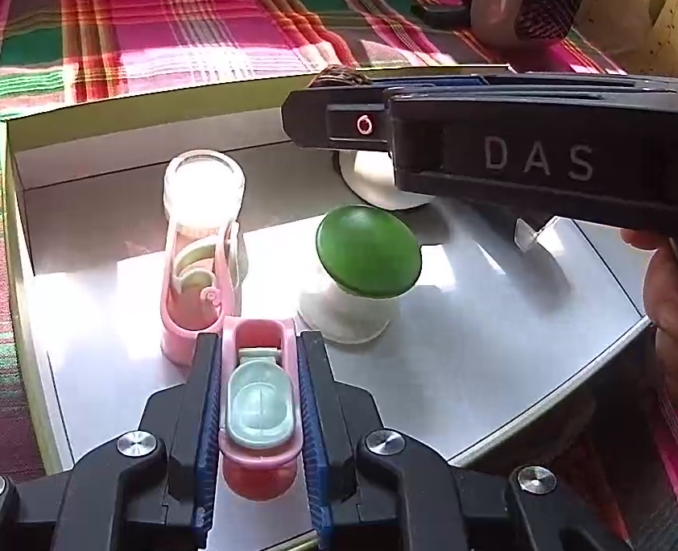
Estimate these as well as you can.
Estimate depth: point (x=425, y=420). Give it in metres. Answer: 0.154 meters
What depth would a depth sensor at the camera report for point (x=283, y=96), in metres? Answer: 0.185 meters
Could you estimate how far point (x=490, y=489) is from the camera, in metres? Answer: 0.079 meters
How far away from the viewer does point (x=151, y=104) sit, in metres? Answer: 0.156 meters
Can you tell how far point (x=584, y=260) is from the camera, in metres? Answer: 0.221 meters
